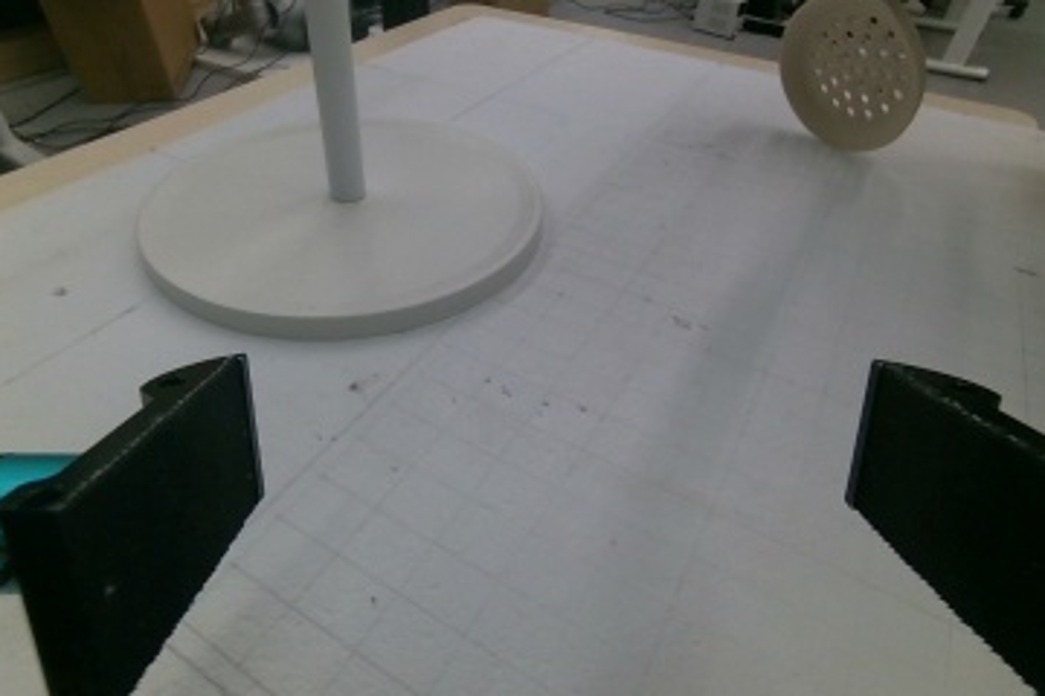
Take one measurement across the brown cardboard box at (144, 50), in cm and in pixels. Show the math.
Actual size ~ 41.5 cm
Endpoints: (62, 50), (195, 50)
Apparent size = 195 - 62 = 133 px
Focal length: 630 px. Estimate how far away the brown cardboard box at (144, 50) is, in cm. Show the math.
Distance = focal length * actual size / apparent size = 630 * 41.5 / 133 = 196.6 cm
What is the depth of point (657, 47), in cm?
64.6
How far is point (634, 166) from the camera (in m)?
0.40
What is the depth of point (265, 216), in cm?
32.0
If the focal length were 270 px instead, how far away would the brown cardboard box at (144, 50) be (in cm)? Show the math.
Distance = focal length * actual size / apparent size = 270 * 41.5 / 133 = 84.2 cm
